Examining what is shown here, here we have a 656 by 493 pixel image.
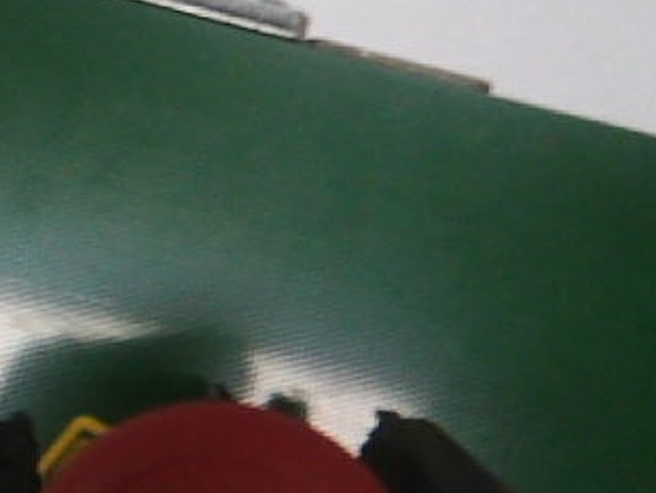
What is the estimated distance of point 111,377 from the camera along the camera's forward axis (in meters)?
0.165

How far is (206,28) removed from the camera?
175mm

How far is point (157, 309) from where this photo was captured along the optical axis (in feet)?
0.550

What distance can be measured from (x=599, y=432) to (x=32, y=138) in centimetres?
10.5

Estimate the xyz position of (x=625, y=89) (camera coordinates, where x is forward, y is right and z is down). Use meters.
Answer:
(0.262, 0.071, -0.038)

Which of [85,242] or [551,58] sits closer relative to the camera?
[85,242]

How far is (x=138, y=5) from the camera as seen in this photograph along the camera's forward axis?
174mm

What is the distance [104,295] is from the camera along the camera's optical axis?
0.547 ft

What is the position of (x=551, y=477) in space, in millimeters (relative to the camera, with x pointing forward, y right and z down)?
(174, 36, 37)

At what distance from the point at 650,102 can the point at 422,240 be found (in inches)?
4.35

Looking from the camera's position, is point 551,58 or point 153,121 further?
point 551,58

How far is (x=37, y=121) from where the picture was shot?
16.9 centimetres

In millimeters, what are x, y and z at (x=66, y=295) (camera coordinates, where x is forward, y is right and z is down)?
(166, -43, 8)

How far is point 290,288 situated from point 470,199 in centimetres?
3.4

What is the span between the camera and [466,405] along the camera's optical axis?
0.174m

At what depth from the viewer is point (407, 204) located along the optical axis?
6.96 inches

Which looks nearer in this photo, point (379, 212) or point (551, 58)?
point (379, 212)

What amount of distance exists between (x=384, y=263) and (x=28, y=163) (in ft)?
0.201

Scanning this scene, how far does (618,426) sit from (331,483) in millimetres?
91

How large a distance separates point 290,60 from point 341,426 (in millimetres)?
62

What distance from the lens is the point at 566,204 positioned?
181 millimetres
